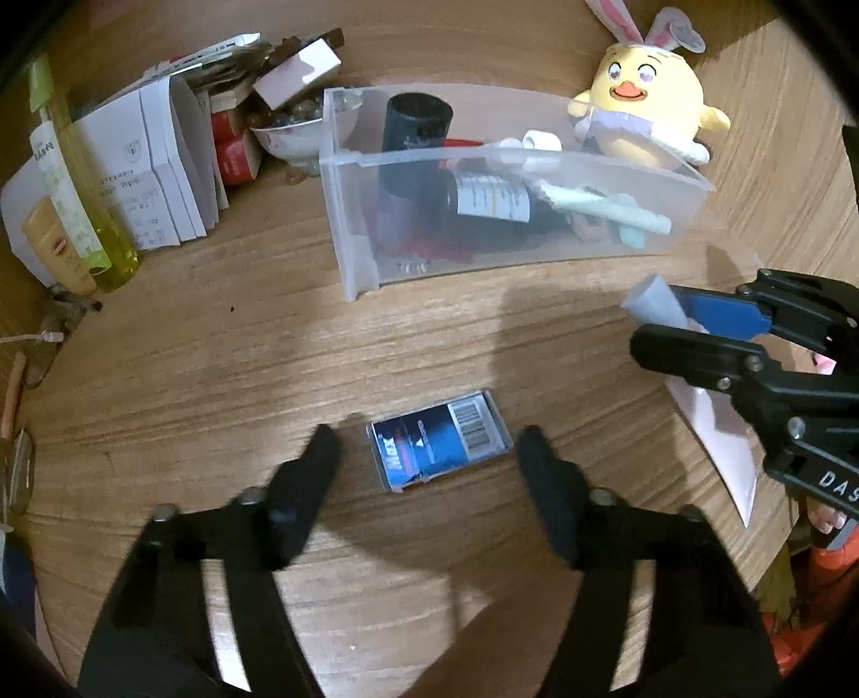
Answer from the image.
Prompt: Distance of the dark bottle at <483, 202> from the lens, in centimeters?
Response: 14.1 centimetres

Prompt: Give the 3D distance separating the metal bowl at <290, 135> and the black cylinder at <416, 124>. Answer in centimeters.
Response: 18.0 centimetres

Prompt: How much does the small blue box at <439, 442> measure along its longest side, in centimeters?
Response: 5.2 centimetres

